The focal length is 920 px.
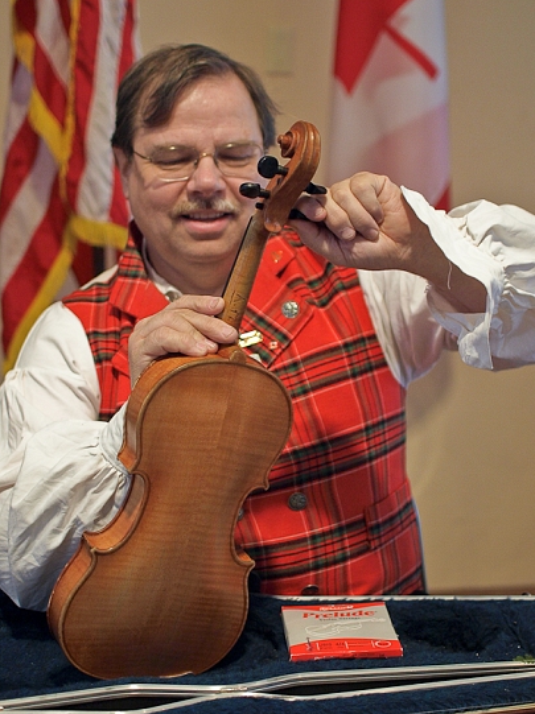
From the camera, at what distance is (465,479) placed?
8.57 feet

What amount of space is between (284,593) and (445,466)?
142 cm

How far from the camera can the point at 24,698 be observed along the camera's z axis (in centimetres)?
92

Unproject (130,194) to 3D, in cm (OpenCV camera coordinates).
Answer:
(-21, -25, 139)

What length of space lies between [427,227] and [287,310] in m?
0.31

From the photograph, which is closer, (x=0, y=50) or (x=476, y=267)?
(x=476, y=267)

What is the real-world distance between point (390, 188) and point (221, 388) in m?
0.34

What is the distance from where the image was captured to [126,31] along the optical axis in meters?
1.90

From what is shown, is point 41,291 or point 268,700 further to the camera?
point 41,291

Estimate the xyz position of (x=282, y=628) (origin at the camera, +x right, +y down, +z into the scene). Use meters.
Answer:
(0.02, 0.33, 1.10)

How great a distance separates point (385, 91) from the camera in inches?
80.9

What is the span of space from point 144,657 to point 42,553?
17cm

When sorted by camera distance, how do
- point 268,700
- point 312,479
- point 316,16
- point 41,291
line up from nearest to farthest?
point 268,700
point 312,479
point 41,291
point 316,16

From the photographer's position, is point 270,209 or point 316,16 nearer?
point 270,209

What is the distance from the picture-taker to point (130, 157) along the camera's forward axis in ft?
4.49

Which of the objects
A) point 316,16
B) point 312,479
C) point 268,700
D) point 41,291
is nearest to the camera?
point 268,700

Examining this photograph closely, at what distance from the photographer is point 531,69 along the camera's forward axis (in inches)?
96.4

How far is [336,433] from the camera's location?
1.30m

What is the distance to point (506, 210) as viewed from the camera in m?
1.13

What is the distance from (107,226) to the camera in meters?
1.87

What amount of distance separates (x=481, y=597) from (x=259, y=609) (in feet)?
0.93

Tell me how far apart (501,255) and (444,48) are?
1.13 meters

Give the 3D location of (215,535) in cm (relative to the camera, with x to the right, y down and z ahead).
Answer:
(-6, 20, 102)
